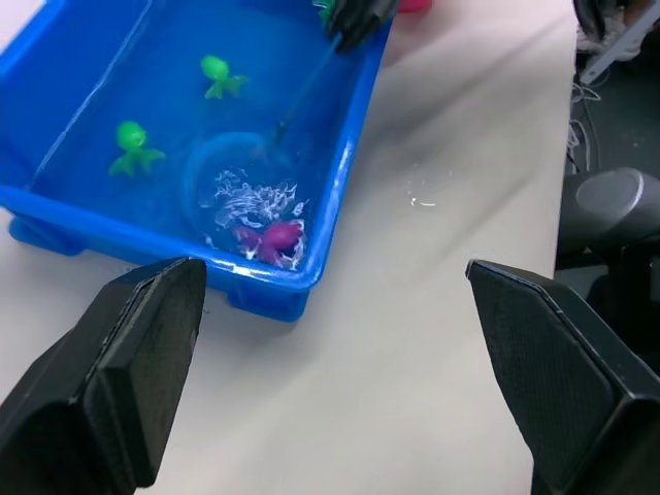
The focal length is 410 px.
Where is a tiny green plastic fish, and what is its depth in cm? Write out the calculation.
Location: (131, 136)
Endpoints: (109, 174), (145, 137)
Apparent size = sqrt((145 - 109)^2 + (174 - 137)^2) = 52 px
Real size ≈ 3.1 cm
Distance from the camera = focal length * real size / apparent size = 410 * 3.1 / 52 = 24.4 cm
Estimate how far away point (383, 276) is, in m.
0.271
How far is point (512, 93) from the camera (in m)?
0.369
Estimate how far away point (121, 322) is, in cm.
6.3
